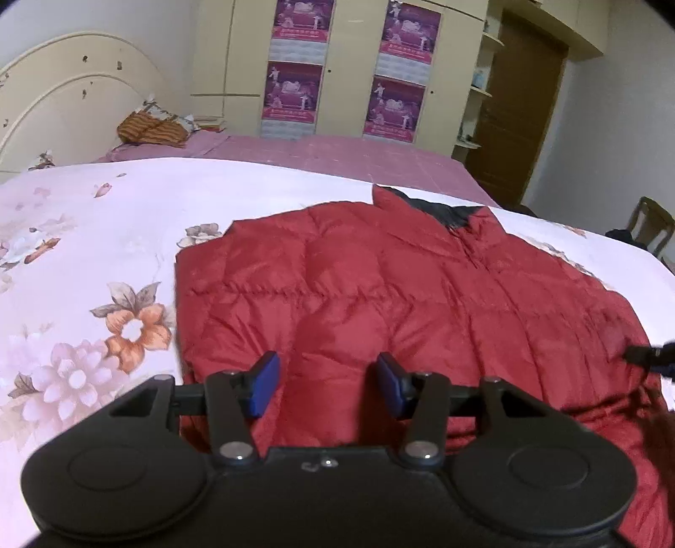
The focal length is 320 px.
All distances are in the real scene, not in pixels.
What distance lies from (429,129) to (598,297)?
7.102ft

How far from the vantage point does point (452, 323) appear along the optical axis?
211 mm

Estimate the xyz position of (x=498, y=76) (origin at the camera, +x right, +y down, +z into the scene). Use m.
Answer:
(1.498, -1.889, 2.096)

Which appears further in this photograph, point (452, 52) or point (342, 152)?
point (452, 52)

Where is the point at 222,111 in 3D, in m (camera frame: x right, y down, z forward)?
(-0.792, -1.267, 1.947)

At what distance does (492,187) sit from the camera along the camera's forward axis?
2817 mm

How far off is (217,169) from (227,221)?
0.148m

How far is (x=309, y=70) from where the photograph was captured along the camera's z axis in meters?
1.806

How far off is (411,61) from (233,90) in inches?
50.05

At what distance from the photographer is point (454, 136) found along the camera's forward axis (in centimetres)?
210.2

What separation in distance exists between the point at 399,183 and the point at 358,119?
1112 mm

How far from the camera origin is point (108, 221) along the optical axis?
0.917 ft

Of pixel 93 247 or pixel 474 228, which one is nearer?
pixel 93 247

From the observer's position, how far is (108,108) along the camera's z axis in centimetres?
99.3

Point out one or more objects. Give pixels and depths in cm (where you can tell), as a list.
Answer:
- pink bedspread (320, 152): 141.0 cm
- cream headboard (63, 92)
- wooden chair (650, 223)
- floral bed sheet (85, 252): 23.7 cm
- brown door (519, 110): 228.8 cm

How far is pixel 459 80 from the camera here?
181.7 cm

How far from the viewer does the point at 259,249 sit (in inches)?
9.29

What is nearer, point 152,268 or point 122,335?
point 122,335
